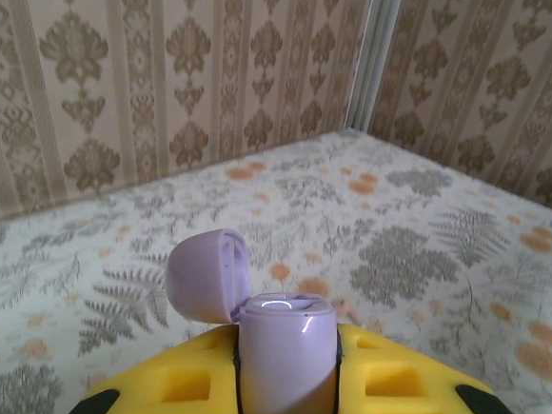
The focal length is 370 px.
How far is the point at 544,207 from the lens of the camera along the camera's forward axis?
24.92 inches

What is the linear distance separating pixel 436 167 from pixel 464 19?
25.8cm

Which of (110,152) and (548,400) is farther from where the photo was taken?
(110,152)

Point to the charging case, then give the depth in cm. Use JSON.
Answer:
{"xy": [285, 363], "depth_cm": 6.7}

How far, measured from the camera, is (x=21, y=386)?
0.242m

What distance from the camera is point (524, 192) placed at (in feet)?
2.128

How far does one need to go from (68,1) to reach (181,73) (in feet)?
0.496

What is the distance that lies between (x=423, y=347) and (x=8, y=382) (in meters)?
0.310

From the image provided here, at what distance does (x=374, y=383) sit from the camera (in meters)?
0.069

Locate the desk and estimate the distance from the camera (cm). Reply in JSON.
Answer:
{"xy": [419, 229], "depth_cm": 47.1}

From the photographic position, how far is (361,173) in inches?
23.46

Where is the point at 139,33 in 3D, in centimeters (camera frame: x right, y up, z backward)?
(-16.0, 20.3, -43.5)

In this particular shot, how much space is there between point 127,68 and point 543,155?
65.5 cm

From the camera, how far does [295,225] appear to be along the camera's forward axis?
0.447 metres

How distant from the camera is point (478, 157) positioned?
0.688 meters

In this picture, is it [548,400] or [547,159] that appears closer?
[548,400]

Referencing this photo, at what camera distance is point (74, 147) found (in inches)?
17.30

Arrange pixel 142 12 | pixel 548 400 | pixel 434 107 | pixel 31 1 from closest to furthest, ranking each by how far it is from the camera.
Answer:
pixel 548 400 → pixel 31 1 → pixel 142 12 → pixel 434 107

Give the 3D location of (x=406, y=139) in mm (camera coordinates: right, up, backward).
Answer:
(276, 143, -780)
